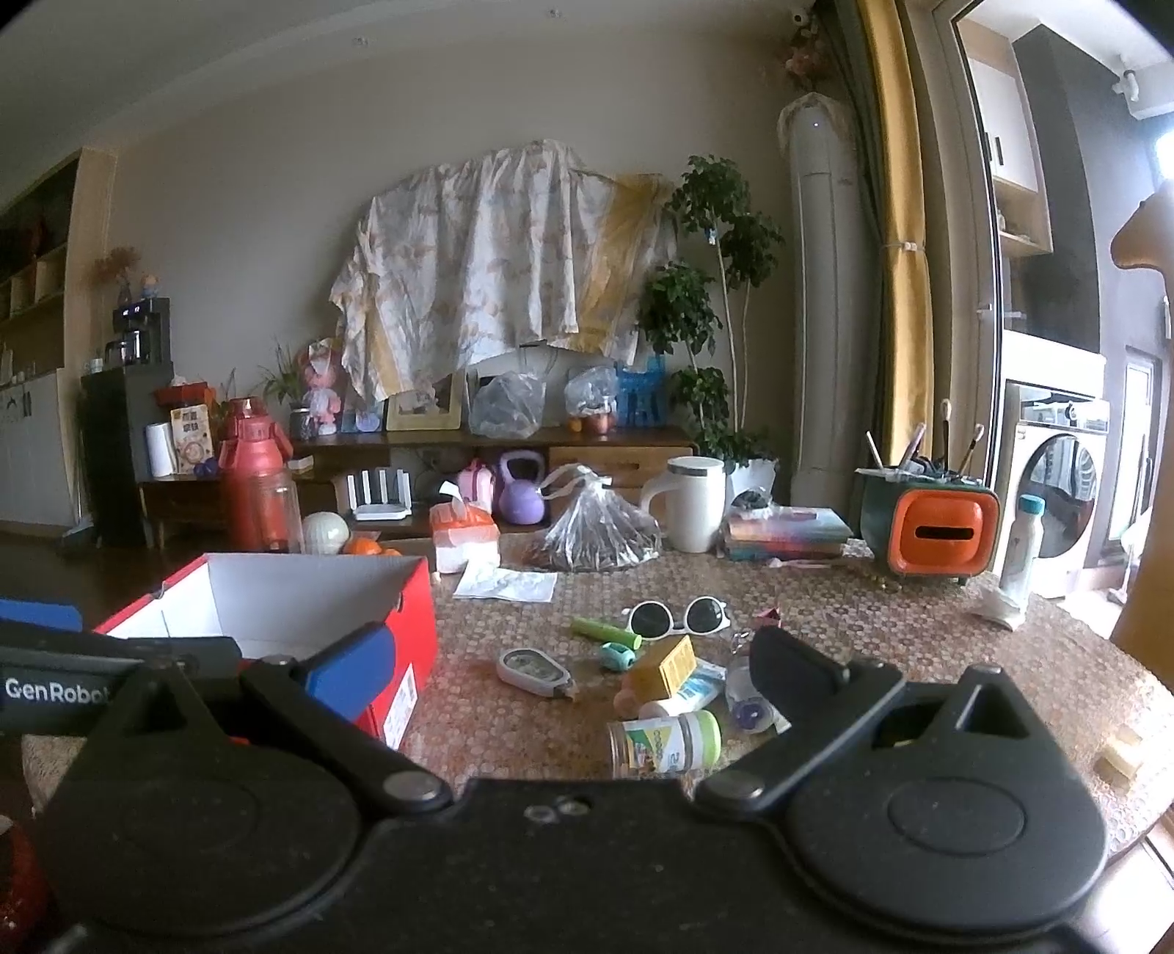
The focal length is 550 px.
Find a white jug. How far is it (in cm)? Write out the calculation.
Pixel: (695, 481)
Opposite edges: (680, 550), (685, 457)
Apparent span = √((685 − 680)² + (550 − 457)²) = 93 px
Physical span ≈ 14.2 cm
Depth = focal length × physical span ÷ apparent span = 550 × 14.2 ÷ 93 = 84.0 cm
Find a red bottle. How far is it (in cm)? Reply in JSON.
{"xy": [258, 488], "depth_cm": 59.9}
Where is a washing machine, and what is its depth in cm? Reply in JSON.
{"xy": [1033, 452], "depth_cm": 139.8}
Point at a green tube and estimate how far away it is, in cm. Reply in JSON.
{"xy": [588, 627], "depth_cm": 57.9}
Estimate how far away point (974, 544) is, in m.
0.623
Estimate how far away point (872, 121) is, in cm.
129.3
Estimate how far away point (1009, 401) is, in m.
1.370
